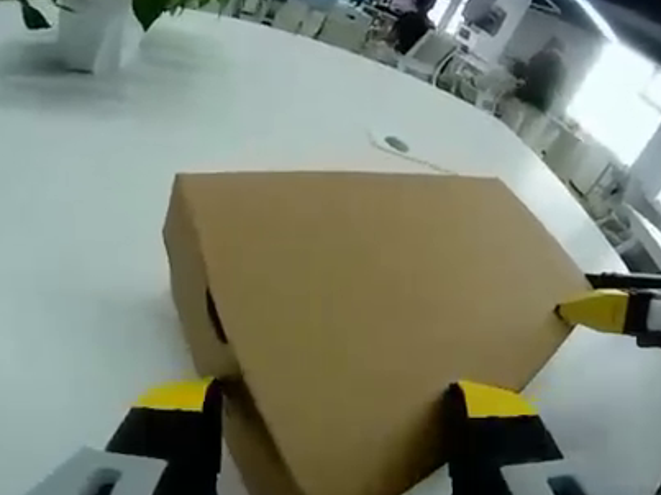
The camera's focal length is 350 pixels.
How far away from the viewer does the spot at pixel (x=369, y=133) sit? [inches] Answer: It's 19.9 inches away.
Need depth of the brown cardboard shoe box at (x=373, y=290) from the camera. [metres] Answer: I'd estimate 0.134 metres.
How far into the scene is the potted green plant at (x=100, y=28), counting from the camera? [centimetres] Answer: The depth is 30.5 centimetres.
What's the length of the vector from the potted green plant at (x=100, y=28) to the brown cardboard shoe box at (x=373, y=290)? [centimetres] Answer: Around 46.5 centimetres, point to point.
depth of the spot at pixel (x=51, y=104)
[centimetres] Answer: I'd estimate 28.0 centimetres.
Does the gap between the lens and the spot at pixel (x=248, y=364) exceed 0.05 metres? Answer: yes
